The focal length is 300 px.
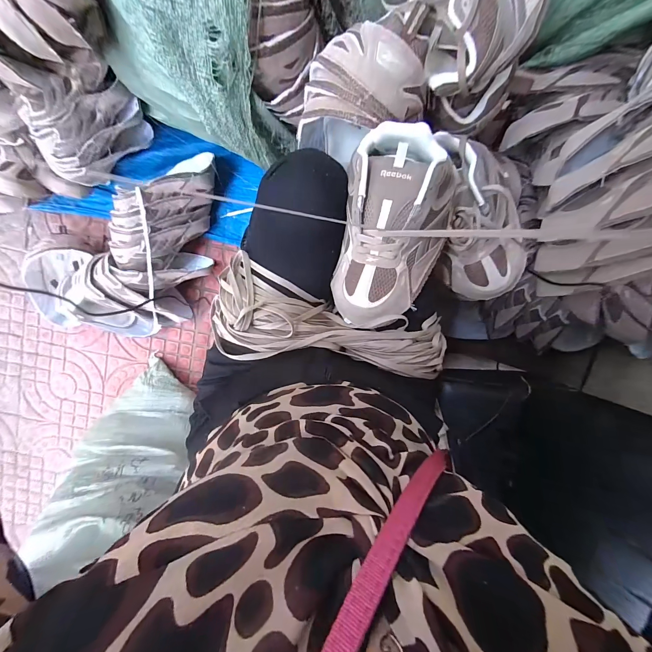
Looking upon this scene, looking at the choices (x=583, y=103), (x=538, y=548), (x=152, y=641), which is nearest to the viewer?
(x=152, y=641)

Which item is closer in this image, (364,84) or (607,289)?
(364,84)

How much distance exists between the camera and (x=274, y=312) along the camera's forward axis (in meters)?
0.356

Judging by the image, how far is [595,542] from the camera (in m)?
0.365

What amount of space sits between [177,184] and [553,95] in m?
0.740

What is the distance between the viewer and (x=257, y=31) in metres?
0.368

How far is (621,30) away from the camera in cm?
41.6

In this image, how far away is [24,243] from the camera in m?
0.858

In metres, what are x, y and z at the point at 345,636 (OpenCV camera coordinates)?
(0.007, 0.118, 0.113)

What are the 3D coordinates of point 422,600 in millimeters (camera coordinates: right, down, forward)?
(41, 116, 126)

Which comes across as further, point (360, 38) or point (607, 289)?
point (607, 289)

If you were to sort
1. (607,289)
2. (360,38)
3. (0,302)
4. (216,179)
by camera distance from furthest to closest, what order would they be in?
(0,302) → (216,179) → (607,289) → (360,38)

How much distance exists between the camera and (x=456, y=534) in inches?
6.17

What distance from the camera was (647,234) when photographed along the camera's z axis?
35.1 centimetres

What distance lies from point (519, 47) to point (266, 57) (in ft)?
0.976

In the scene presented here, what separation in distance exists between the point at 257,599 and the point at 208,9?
1.782ft

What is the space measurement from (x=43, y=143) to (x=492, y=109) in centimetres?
84.9

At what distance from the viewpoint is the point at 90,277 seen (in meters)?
0.710

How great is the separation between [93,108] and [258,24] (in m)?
0.464

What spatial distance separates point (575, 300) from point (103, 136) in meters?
0.998

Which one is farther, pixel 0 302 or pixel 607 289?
pixel 0 302

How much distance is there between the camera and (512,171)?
1.632ft

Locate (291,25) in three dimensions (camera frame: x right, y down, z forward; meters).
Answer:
(-0.044, -0.390, 0.387)
